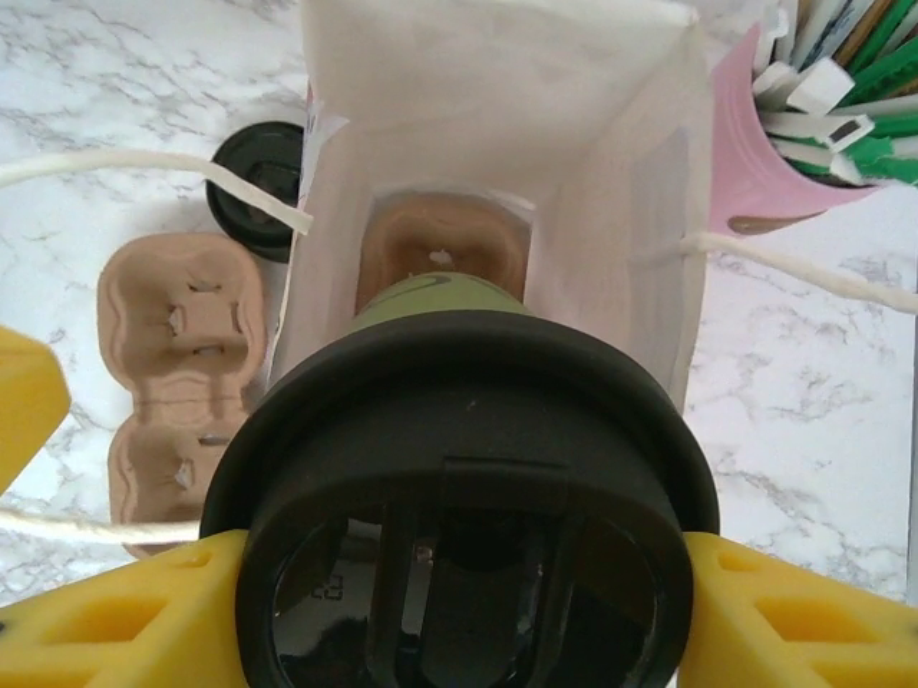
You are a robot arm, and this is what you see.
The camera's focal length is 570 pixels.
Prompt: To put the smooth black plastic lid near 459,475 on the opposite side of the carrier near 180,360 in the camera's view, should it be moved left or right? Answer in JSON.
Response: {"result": "left"}

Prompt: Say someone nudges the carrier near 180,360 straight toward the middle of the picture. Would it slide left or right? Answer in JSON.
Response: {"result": "right"}

